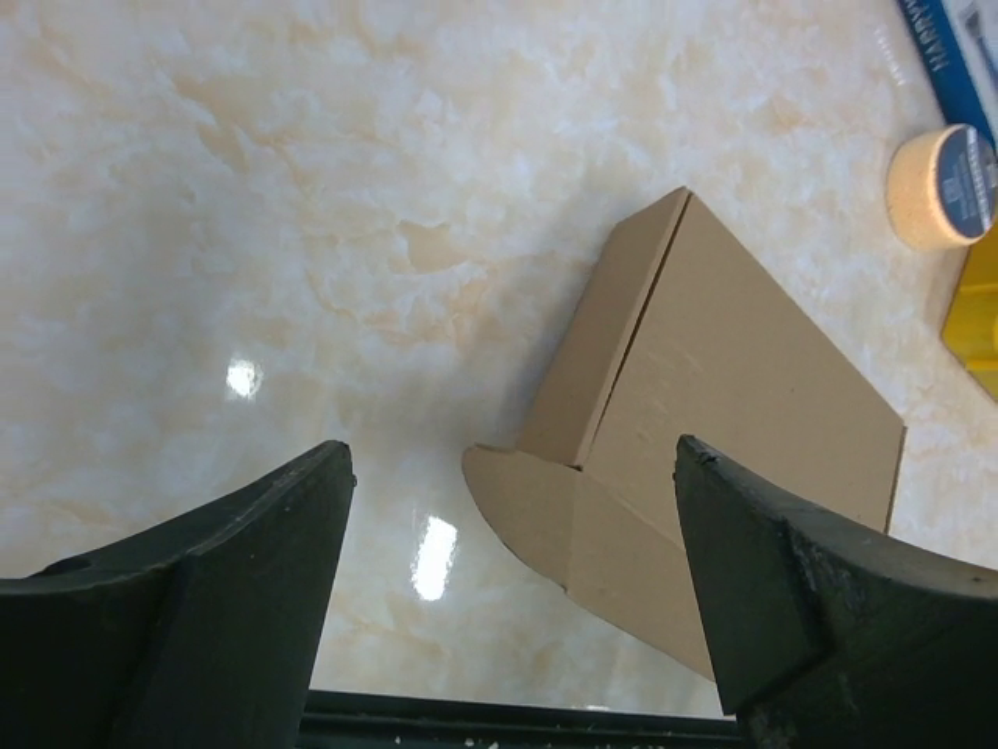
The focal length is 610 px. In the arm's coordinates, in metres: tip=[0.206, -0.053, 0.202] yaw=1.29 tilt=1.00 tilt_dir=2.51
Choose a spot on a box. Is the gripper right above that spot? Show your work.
Box: pixel (683, 342)
Spot straight below the gripper: (342, 425)
Gap right in the picture: about 0.162 m
Gap up in the picture: about 0.044 m
Picture right, in the arm's axes = (cos(yaw), sin(yaw)) = (cos(1.29), sin(1.29)) = (0.277, 0.961)
Picture up, in the arm's axes = (-sin(yaw), cos(yaw)) = (-0.961, 0.277)
Move = gap right * picture right + gap up * picture up = 0.162 * (0.277, 0.961) + 0.044 * (-0.961, 0.277) = (0.003, 0.168) m
Goal = tip + move = (0.206, -0.053) + (0.003, 0.168) = (0.209, 0.115) m
Distance to move = sqrt(0.003^2 + 0.168^2) = 0.168 m
Lined up (within 0.02 m)? 0.168 >= 0.02, so no
